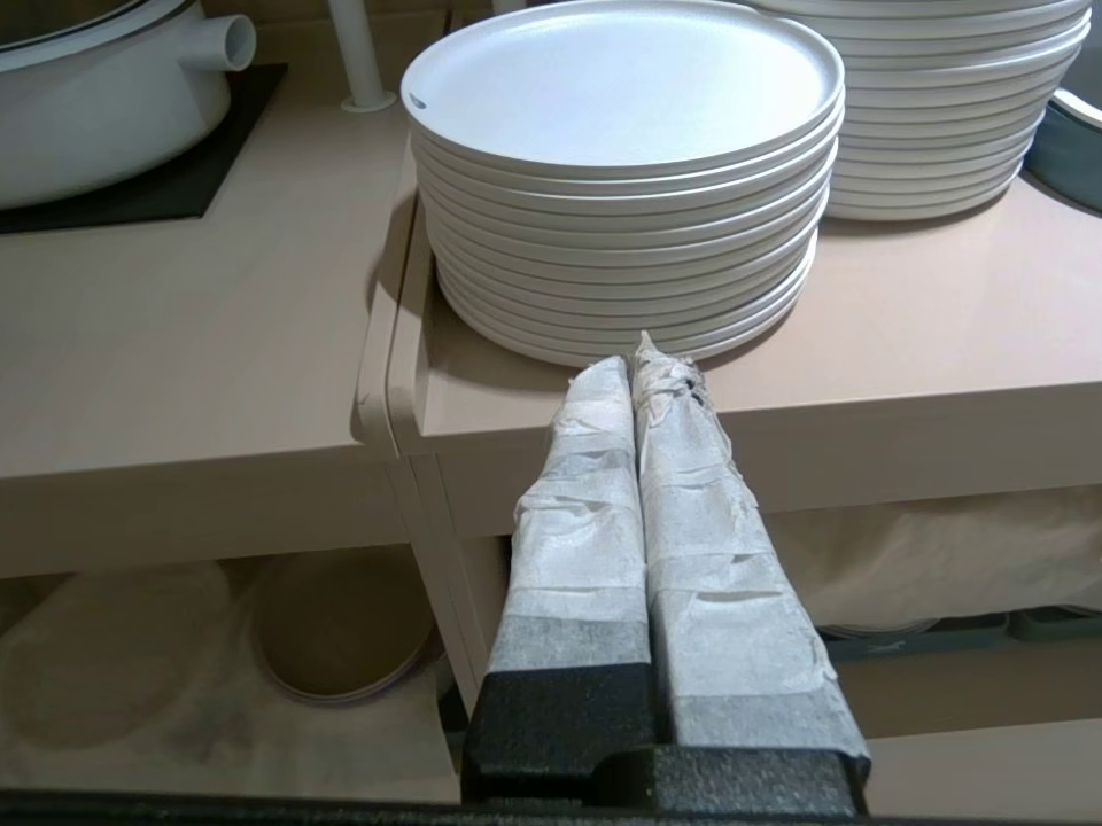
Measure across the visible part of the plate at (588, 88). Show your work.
Real size ≈ 22.7 cm
Endpoints: (402, 88), (837, 88)
Size in the image = 837 - 402 = 435 px
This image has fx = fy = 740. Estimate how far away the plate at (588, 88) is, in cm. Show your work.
Depth = focal length * real size / size in the image = 740 * 22.7 / 435 = 38.6 cm
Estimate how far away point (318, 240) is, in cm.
52.8
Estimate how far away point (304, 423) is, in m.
0.392
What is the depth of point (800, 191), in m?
0.362
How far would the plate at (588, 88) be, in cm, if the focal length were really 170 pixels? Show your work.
Depth = focal length * real size / size in the image = 170 * 22.7 / 435 = 8.9 cm
